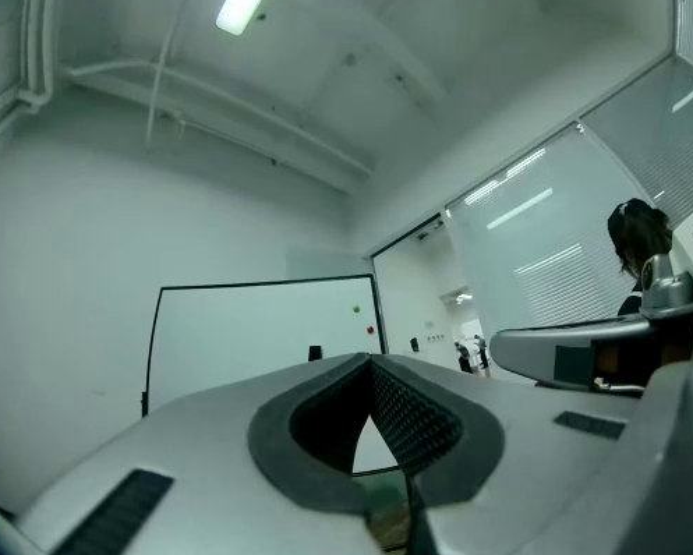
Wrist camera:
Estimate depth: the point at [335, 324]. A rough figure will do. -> approx. 3 ft
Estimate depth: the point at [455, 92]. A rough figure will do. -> approx. 5 ft
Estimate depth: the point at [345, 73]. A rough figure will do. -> approx. 5 ft
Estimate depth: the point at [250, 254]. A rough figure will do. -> approx. 6 ft
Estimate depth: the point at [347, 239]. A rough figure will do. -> approx. 9 ft
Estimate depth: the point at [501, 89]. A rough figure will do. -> approx. 4 ft
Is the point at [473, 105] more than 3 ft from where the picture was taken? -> yes
